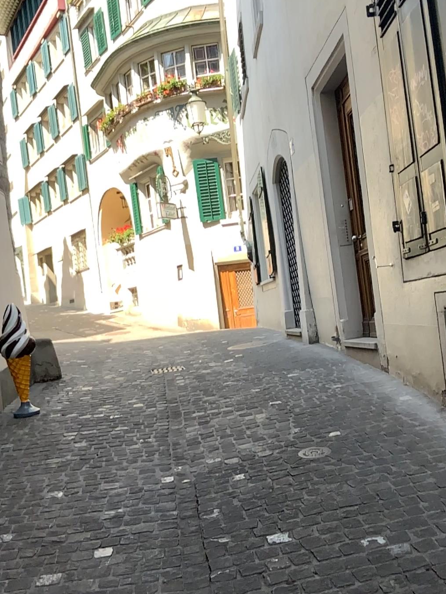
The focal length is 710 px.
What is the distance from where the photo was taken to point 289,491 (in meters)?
3.45

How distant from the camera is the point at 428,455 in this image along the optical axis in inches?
145

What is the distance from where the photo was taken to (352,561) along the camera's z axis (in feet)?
8.71

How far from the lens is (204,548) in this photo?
2.98 metres

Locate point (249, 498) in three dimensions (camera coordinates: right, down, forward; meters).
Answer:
(0.13, 0.99, 3.44)

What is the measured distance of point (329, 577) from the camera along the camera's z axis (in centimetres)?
256

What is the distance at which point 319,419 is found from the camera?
4.67 m

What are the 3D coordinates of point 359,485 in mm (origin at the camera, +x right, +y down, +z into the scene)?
(665, 921, 3392)

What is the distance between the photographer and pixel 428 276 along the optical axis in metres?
4.52

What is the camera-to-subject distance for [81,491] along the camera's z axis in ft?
12.7

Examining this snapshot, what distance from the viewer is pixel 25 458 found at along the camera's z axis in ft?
15.2
